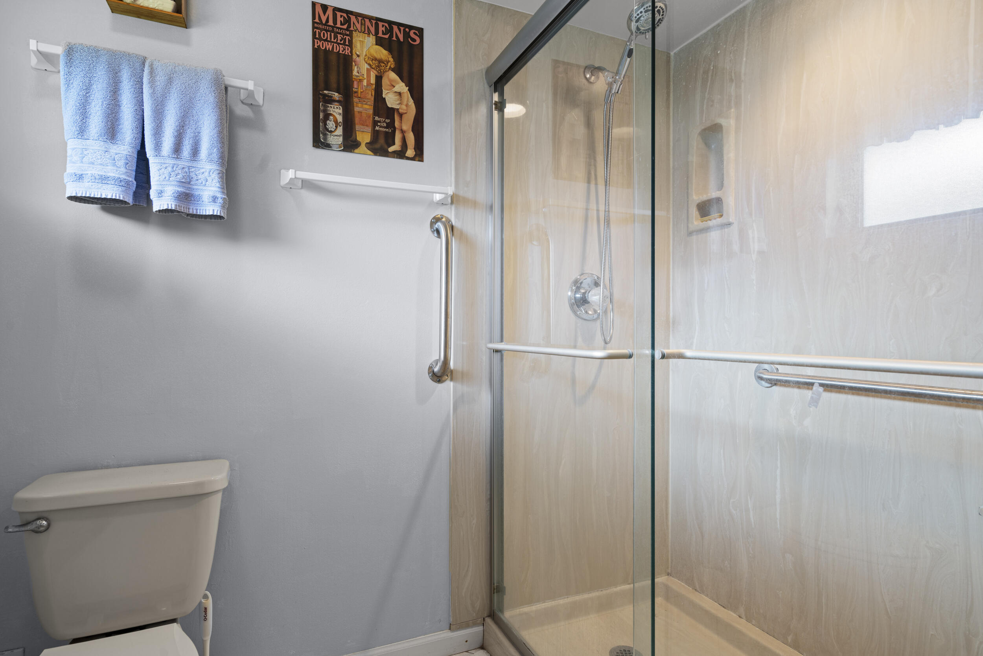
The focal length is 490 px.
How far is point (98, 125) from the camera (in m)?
1.12
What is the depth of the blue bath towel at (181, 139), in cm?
123.0
